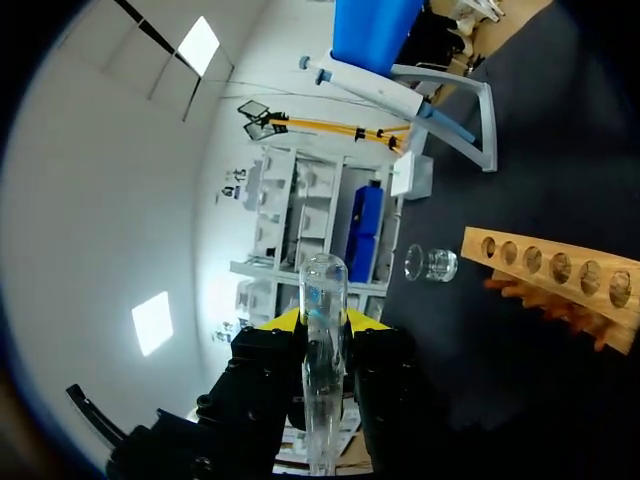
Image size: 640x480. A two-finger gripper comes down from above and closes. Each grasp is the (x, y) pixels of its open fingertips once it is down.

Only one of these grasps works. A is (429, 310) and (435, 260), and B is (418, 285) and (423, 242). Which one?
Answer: B

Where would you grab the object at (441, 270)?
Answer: [[424, 286], [430, 241]]

